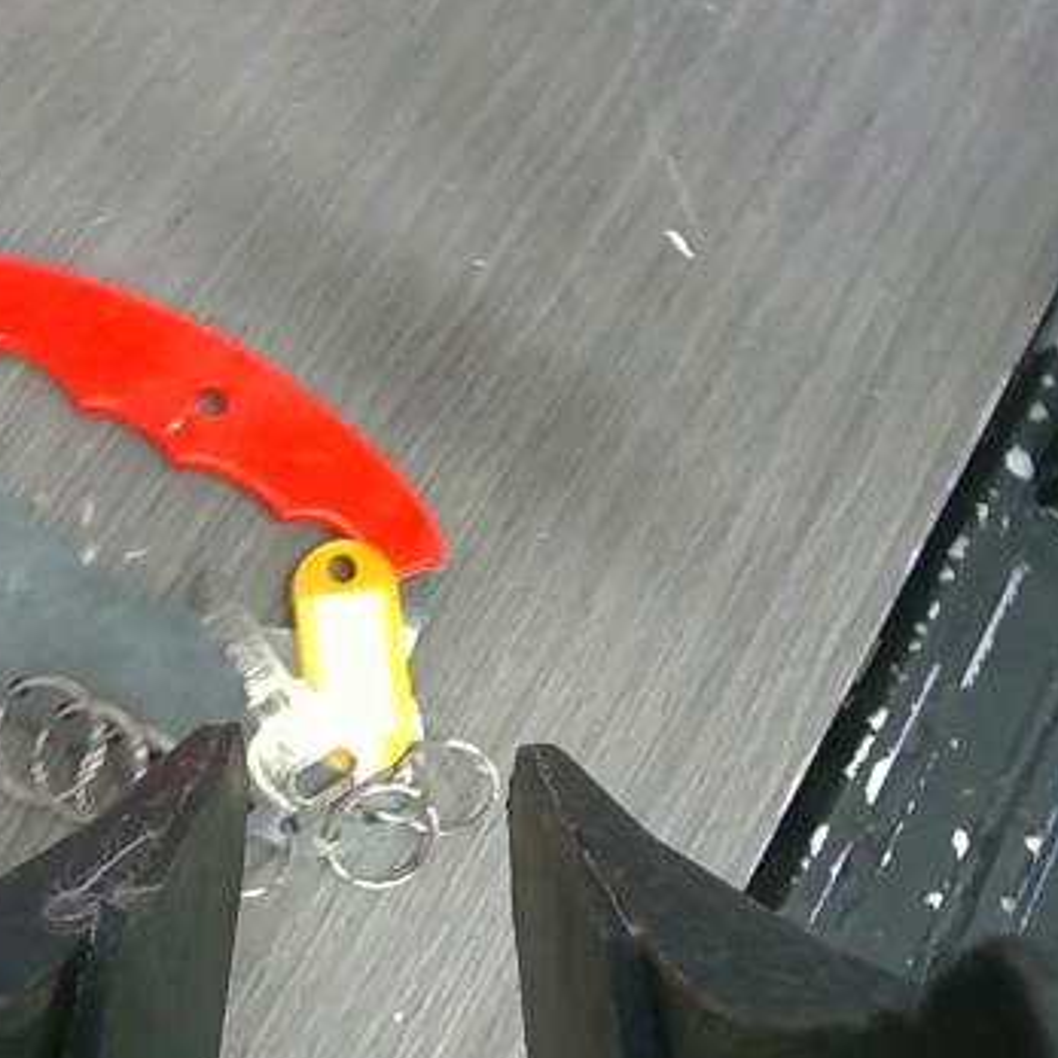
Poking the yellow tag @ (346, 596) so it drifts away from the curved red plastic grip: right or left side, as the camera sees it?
left

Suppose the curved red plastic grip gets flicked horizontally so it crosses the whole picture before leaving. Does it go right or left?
right

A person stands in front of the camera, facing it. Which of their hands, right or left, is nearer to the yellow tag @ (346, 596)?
right

